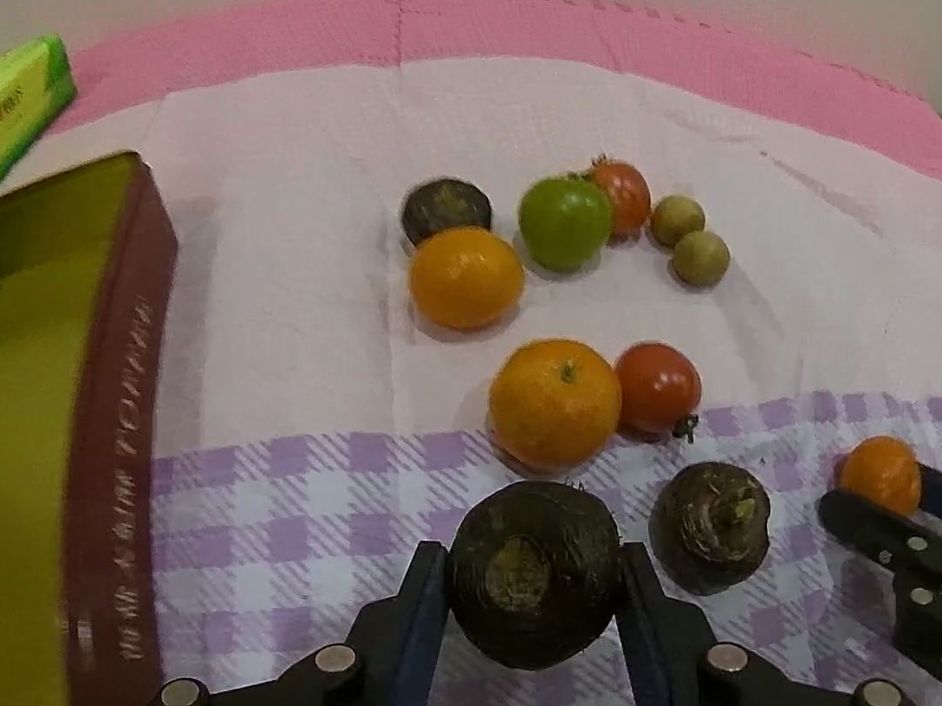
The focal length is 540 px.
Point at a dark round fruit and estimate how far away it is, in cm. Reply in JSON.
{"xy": [533, 560], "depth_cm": 10.6}
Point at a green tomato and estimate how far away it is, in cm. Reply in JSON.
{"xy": [567, 213], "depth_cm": 18.7}
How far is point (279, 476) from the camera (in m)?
0.150
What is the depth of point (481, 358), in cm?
18.6
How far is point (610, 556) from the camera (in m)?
0.107
